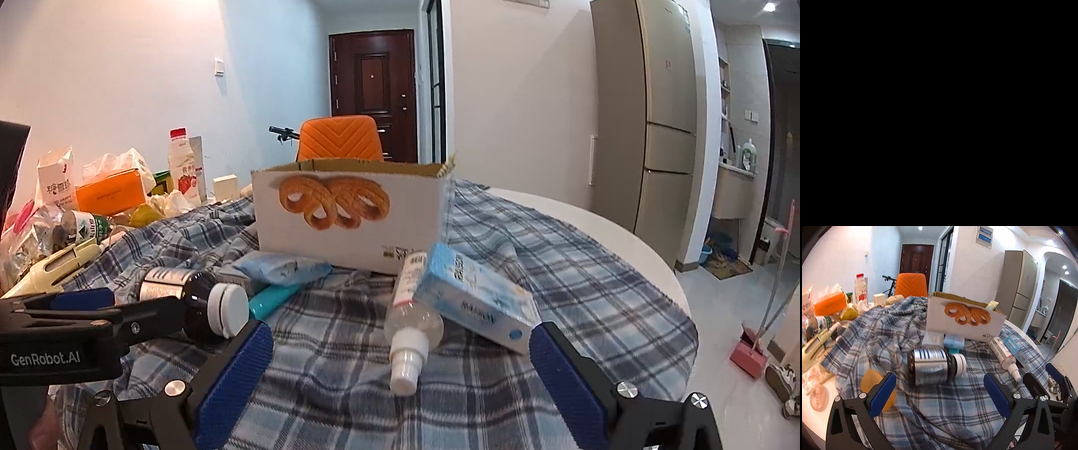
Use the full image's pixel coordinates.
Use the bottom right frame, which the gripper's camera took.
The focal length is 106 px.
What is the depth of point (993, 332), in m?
0.26
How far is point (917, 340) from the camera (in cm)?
24.3
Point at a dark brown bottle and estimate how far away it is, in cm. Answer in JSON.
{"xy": [935, 366], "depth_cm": 13.4}
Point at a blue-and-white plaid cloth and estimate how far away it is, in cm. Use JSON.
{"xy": [874, 336], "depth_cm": 22.3}
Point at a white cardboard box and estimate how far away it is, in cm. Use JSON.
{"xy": [964, 319], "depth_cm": 25.5}
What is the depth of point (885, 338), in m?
0.22
